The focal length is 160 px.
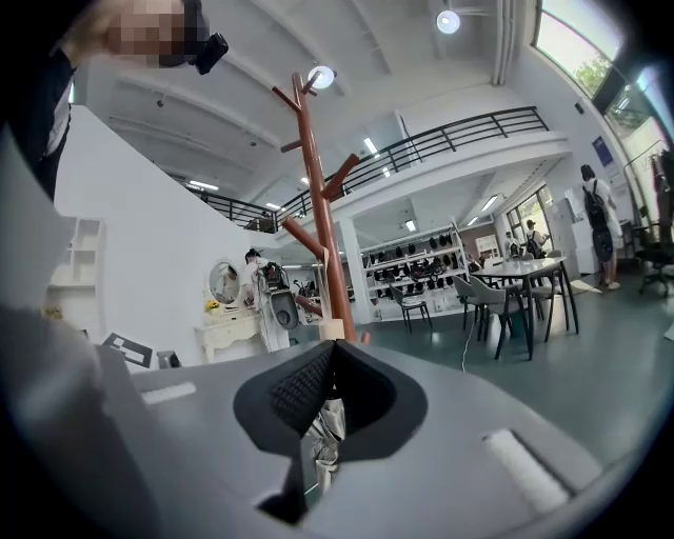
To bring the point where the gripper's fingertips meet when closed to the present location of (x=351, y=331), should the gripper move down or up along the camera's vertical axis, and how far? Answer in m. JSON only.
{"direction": "down", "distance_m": 0.056}

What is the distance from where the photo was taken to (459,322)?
2028 millimetres

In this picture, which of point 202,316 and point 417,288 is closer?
point 202,316

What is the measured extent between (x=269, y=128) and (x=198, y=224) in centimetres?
379.1

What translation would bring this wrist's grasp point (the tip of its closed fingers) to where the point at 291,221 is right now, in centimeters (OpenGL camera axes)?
(-5.4, 10.9, -9.2)

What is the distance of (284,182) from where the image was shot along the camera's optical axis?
207.63 inches

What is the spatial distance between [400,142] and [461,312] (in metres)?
3.653

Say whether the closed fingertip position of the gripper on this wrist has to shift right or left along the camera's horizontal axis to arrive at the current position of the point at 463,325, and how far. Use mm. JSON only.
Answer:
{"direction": "right", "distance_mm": 1737}

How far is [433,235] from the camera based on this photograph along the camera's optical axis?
292.8 centimetres

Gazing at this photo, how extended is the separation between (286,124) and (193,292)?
4.727 m

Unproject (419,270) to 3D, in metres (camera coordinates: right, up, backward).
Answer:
(1.564, -0.113, -2.823)

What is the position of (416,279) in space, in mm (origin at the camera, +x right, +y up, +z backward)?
(1453, -285, -2737)

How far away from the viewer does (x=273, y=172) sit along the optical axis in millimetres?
4907

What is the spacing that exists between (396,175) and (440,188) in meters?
0.914

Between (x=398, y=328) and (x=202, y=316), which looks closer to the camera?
(x=202, y=316)

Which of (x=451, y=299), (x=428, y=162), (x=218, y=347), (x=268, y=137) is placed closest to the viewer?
(x=218, y=347)

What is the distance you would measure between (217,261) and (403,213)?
392.2 cm

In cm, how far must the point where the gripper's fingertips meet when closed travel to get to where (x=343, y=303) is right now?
14.6

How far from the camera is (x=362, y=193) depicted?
3063 mm

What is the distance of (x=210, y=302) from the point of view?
62.16 inches

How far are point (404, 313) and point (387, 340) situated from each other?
67.3 centimetres

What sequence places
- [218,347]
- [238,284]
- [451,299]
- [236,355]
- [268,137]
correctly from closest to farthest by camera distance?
[218,347], [236,355], [238,284], [451,299], [268,137]

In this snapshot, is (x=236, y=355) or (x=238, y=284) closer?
(x=236, y=355)

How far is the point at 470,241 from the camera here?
506.5 cm

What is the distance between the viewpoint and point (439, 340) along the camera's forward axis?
169.1cm

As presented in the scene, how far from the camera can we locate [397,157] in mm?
2948

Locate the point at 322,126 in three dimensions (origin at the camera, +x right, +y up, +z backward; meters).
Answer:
(-0.403, 3.739, -3.510)
